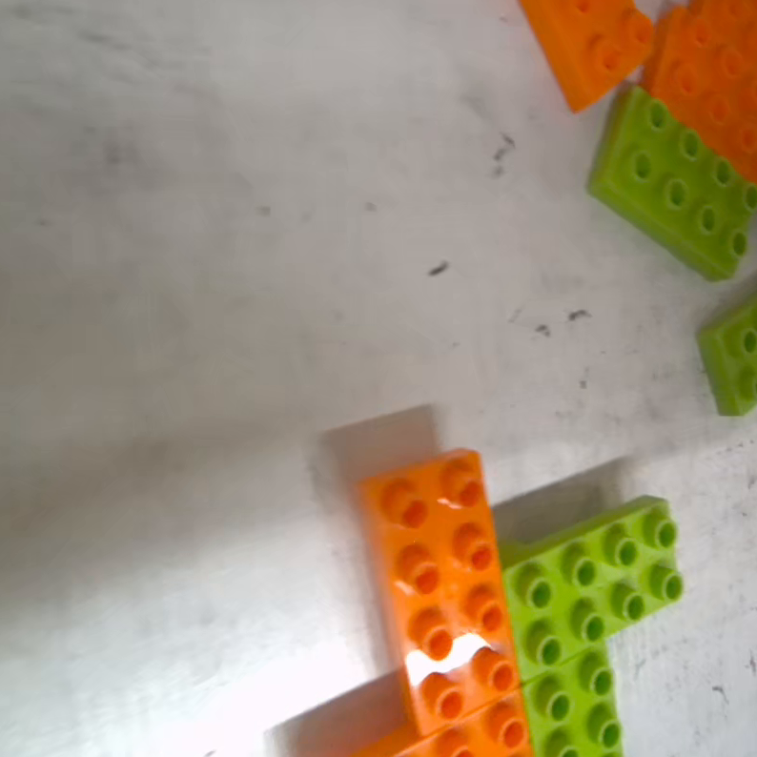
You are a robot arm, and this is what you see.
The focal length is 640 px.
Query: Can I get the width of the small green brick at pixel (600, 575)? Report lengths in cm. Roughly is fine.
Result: 3 centimeters
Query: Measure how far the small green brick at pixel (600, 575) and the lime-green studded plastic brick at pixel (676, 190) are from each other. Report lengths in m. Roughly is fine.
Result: 0.11 meters
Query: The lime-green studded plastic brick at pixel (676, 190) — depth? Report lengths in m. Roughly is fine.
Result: 0.20 meters
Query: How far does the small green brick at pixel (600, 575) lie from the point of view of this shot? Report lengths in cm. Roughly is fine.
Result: 18 centimeters
